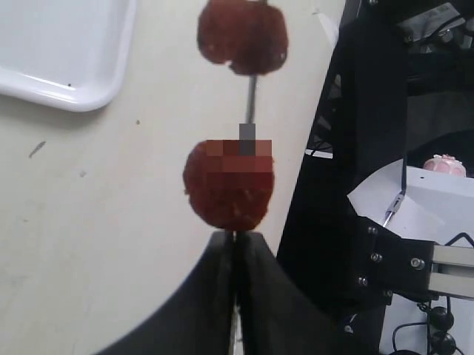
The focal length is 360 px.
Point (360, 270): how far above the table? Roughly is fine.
29 millimeters
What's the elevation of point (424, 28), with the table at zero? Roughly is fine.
50 millimeters
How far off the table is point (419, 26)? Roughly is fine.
48 millimeters
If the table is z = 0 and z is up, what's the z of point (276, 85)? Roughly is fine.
0 millimeters
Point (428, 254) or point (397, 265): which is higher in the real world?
point (428, 254)
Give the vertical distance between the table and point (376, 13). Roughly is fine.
27 millimeters
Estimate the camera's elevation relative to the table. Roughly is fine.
265 millimeters
